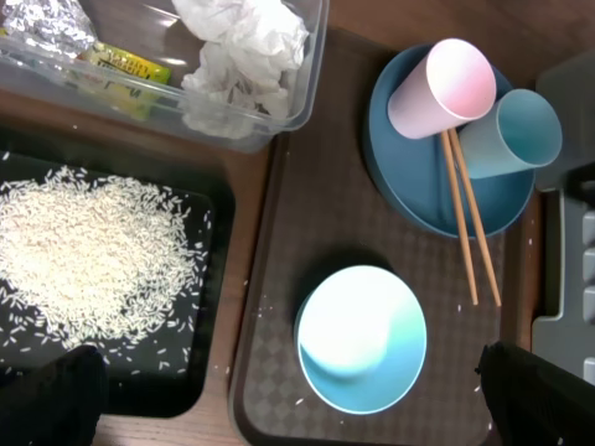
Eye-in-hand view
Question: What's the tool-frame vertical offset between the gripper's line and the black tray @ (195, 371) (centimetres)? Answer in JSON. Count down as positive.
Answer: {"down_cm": 17.9}

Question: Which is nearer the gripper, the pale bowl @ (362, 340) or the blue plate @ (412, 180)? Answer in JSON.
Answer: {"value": "pale bowl"}

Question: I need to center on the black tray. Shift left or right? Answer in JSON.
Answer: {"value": "left"}

